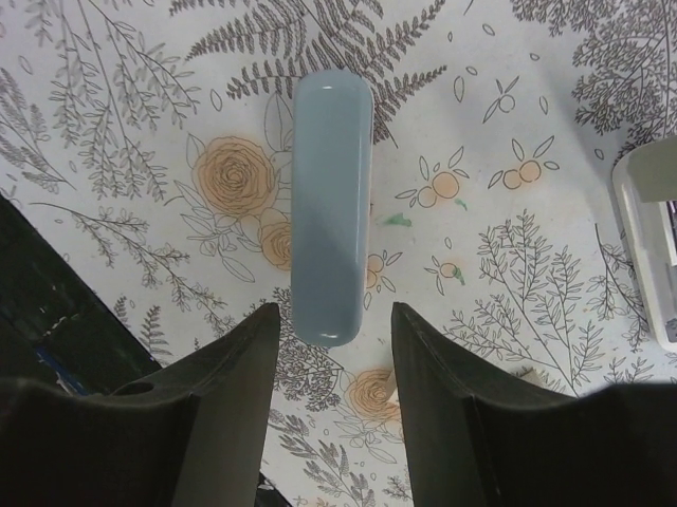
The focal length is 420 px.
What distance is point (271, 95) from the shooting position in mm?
181

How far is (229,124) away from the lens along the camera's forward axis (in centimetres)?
18.8

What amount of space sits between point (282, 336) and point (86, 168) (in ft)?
0.434

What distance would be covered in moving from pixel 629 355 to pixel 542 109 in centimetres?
13.7

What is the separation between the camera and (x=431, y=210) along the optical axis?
0.637ft

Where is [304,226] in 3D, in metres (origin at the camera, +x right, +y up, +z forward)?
(-0.013, 0.012, 0.153)

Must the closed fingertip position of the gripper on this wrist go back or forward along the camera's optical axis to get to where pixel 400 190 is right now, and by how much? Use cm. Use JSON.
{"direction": "forward", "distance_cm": 4.2}

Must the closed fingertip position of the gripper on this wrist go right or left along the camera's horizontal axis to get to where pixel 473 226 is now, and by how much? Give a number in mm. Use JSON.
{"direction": "right", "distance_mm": 64}

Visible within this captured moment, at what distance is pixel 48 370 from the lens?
0.263 metres

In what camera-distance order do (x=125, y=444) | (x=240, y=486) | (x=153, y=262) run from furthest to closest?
(x=153, y=262) → (x=240, y=486) → (x=125, y=444)

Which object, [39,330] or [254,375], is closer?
[254,375]

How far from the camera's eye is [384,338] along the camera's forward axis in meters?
0.226

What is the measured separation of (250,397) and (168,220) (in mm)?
139

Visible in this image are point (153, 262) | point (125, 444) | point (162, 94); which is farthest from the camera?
point (153, 262)

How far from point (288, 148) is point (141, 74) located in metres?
0.073

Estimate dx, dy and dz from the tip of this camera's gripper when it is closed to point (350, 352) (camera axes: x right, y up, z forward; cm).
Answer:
(0.8, -3.3, 8.3)

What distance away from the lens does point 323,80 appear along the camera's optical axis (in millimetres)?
141

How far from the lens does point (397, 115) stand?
179 millimetres

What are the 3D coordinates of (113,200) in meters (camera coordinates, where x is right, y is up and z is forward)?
(-0.115, 0.030, 0.210)

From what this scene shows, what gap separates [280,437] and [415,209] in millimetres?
172

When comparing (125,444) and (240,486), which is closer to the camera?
(125,444)

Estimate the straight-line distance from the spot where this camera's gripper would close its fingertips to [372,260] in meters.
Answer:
0.064

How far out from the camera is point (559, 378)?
0.735 ft

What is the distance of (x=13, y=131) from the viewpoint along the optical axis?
0.659 ft

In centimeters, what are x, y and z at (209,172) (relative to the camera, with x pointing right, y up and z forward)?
(-6.2, 4.1, 19.8)

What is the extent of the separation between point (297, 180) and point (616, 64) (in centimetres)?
13.3

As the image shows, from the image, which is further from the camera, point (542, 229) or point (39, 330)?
point (39, 330)
